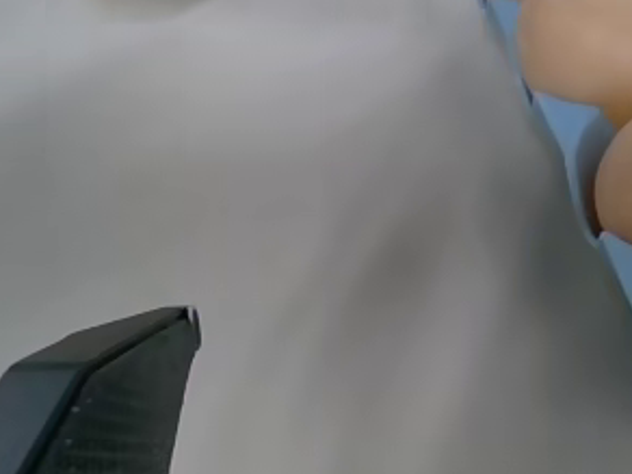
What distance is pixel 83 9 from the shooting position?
32.2 cm

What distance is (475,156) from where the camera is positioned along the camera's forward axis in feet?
0.794

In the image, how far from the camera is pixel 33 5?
328mm

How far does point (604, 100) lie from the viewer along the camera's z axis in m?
0.202

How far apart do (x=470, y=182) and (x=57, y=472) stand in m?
0.180

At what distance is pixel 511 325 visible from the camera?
0.198m

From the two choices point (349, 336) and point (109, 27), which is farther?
point (109, 27)

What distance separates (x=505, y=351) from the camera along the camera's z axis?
0.633 feet

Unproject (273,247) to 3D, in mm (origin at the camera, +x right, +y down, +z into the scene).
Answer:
(-10, 3, 226)

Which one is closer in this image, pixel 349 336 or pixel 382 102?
pixel 349 336

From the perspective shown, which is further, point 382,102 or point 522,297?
point 382,102

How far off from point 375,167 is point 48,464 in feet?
0.601

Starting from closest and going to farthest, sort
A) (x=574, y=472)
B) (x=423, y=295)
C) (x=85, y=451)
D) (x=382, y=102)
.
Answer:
(x=85, y=451) → (x=574, y=472) → (x=423, y=295) → (x=382, y=102)

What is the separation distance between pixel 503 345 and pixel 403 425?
3.1 centimetres

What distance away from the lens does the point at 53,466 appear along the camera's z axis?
69 mm

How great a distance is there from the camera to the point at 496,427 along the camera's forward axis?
0.587 feet

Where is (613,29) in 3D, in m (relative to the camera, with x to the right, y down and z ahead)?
(0.073, -0.051, 0.203)

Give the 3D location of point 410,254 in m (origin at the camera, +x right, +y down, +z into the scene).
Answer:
(0.025, 0.005, 0.219)

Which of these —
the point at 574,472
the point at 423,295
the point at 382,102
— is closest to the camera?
the point at 574,472

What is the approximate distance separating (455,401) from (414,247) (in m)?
0.048

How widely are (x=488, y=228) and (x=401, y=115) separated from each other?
0.054 metres

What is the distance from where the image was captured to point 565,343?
0.192m
